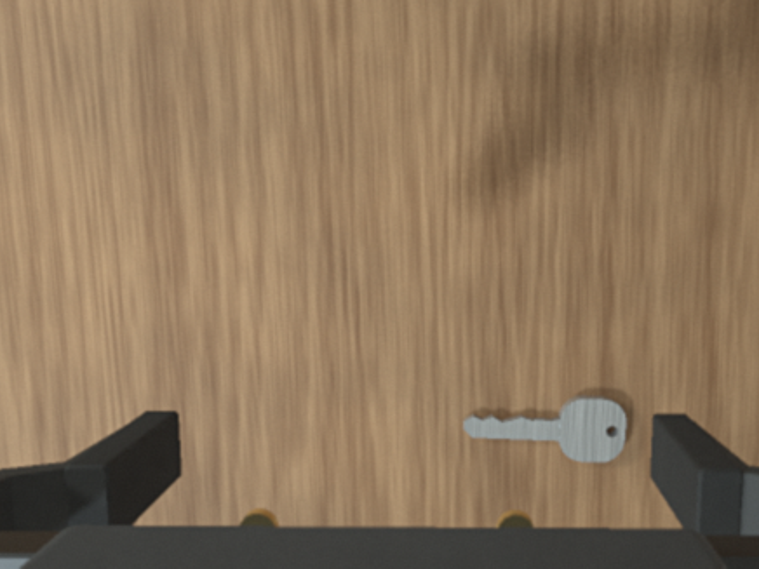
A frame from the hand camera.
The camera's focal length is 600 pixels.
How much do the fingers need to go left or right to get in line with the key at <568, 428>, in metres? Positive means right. +0.044
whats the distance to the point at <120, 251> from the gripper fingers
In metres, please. 0.124
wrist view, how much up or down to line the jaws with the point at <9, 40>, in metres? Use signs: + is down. -0.099
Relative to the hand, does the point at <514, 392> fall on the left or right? right
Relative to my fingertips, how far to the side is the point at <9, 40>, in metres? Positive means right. -0.128
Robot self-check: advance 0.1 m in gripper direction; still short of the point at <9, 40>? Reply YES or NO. NO
